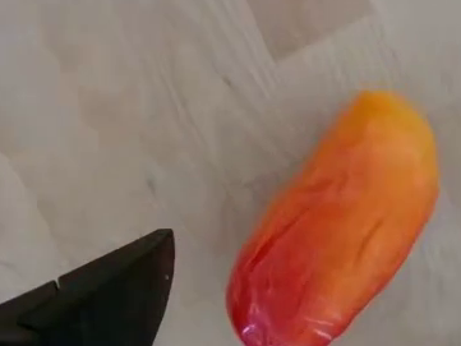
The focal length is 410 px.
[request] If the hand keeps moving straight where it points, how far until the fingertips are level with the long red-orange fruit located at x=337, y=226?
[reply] ~34 millimeters.
